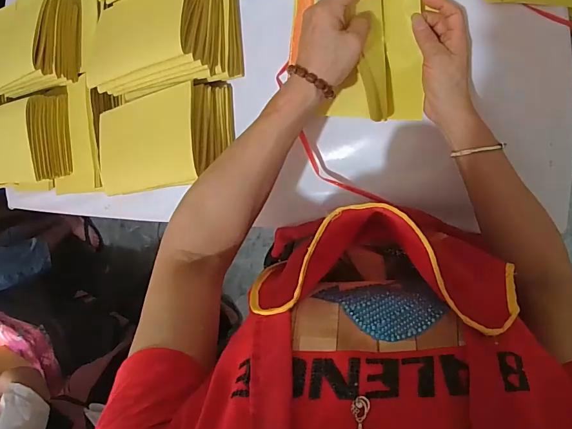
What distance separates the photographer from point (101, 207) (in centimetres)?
59.4

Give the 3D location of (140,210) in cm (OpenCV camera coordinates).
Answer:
(-22.6, -0.5, 58.6)

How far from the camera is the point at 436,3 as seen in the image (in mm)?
330

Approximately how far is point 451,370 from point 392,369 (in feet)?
0.114

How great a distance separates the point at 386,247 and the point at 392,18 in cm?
23.1

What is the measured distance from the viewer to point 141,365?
0.250 metres

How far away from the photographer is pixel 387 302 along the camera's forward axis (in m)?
0.248

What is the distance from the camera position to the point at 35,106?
0.442 meters

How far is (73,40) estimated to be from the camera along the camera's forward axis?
1.491 feet

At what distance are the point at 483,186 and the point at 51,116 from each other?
541mm

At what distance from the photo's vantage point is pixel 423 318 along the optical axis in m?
0.232

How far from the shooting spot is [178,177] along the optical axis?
1.447 ft

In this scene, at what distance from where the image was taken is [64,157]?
1.636 feet

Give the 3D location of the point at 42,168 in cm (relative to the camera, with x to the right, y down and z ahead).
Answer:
(-33.4, -5.7, 46.4)

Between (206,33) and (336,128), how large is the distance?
7.34 inches

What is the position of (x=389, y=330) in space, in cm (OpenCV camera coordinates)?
(6.2, 7.1, 22.9)
